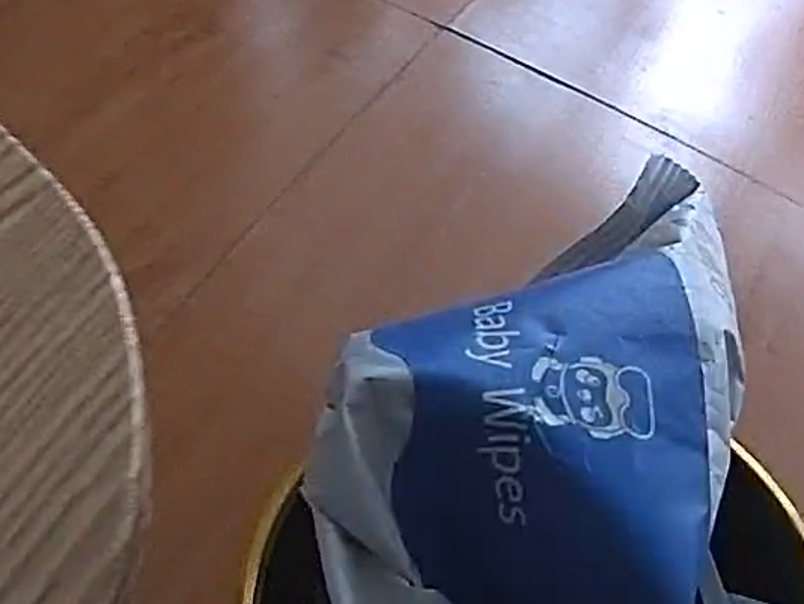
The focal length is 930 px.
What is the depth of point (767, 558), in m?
0.385
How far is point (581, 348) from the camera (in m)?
0.094
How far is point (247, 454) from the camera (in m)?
0.603
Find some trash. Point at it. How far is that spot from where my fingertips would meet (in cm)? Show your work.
Where the fingertips would meet: at (509, 546), depth ≈ 13.1 cm
Trash: at (520, 461), depth ≈ 8.7 cm
Forward = object depth - fingertip depth = 8.7 - 13.1 = -4.4 cm
Right of the fingertips ≈ 0.1 cm
Down from the fingertips ≈ -2.0 cm
Straight-line distance = sqrt(forward^2 + right^2 + down^2) = sqrt((-4.4)^2 + 0.1^2 + (-2.0)^2) = 4.8 cm
